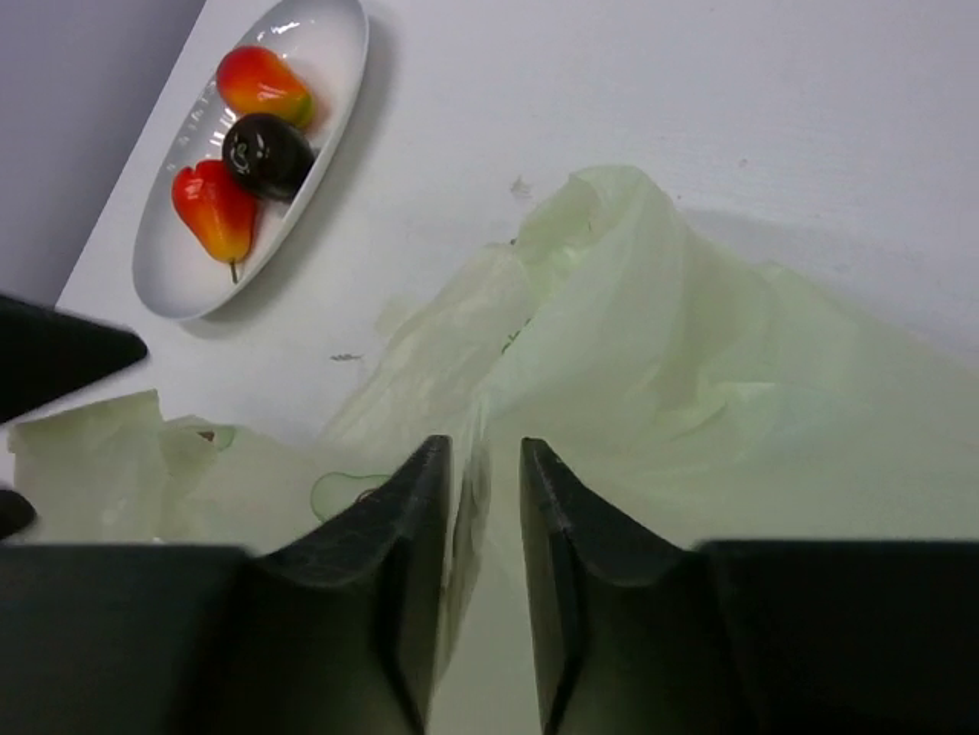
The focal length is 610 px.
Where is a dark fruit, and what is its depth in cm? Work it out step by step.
Position in the image: (266, 153)
Opposite edges: (227, 136), (305, 175)
Size in the image = √((305 − 227)² + (175 − 136)²) = 87 px
True size ≈ 6.1 cm
Depth = focal length × true size / size in the image = 610 × 6.1 / 87 = 42.8 cm
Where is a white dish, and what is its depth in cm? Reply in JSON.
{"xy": [181, 284], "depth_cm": 50.7}
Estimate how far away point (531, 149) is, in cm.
40.4
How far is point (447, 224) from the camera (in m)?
0.418
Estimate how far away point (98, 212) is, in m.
0.670
